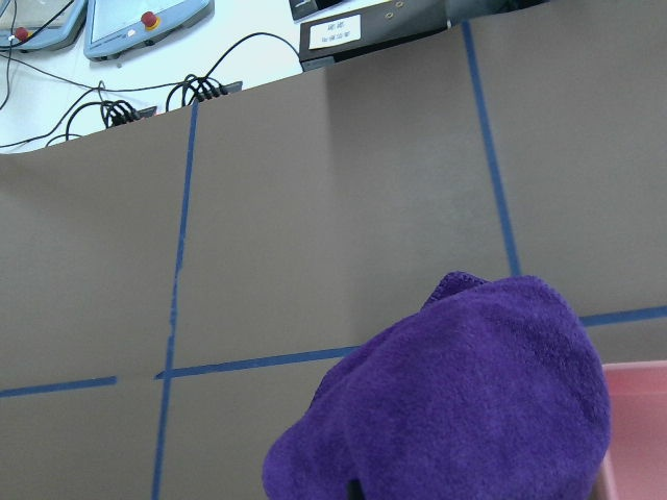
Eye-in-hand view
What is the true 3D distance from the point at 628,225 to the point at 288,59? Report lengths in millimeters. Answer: 626 mm
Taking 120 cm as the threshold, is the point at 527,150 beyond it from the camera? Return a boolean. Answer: false
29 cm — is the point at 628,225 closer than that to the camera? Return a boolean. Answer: false
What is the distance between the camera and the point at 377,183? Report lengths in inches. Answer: 22.8 in
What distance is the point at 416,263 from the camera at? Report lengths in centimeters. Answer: 52.8 cm
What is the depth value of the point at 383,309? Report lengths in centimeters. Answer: 51.9 cm
